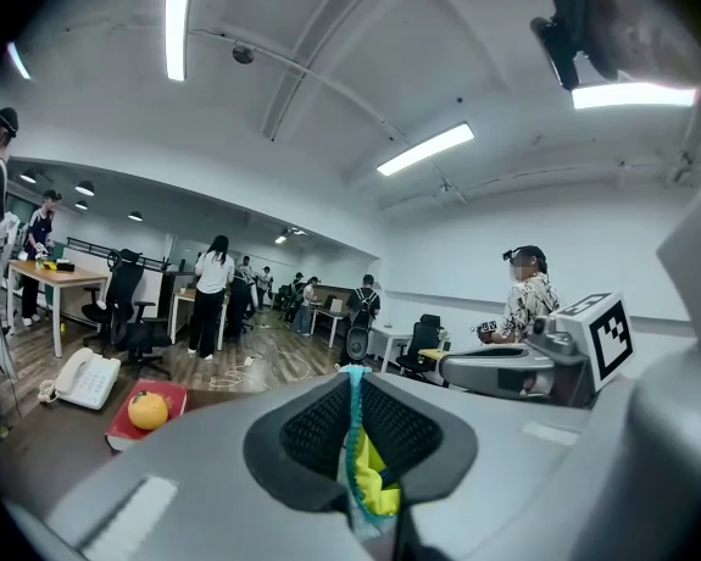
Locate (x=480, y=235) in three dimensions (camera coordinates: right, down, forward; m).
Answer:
(1.957, -0.684, 2.367)

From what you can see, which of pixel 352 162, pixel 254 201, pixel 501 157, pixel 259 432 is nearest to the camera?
pixel 259 432

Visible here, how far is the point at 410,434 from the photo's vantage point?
0.062m

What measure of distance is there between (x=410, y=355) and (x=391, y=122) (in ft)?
10.645

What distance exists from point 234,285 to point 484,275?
399.7cm

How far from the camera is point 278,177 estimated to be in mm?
2652

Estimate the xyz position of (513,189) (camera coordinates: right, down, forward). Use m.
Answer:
(2.379, -1.358, 1.979)

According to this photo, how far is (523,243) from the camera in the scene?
6.157 ft

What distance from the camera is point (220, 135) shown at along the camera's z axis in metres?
2.025

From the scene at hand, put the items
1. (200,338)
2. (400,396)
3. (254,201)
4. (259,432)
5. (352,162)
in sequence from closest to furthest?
(259,432)
(400,396)
(200,338)
(254,201)
(352,162)

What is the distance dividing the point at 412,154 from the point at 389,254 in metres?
2.142

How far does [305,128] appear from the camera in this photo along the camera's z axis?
90.56 inches

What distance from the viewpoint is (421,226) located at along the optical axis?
323.6 cm

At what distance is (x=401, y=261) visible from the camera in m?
3.461

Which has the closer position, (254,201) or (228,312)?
(254,201)

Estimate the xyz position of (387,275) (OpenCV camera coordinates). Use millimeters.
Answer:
(741, -114, 3674)

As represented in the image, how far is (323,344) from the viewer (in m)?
4.054

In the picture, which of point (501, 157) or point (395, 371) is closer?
point (501, 157)

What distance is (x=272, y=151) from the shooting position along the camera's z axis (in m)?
2.531

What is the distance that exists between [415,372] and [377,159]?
3307 millimetres

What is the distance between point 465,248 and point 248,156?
3656mm

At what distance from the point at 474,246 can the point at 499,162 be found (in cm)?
125.1

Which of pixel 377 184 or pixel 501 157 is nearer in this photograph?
pixel 501 157
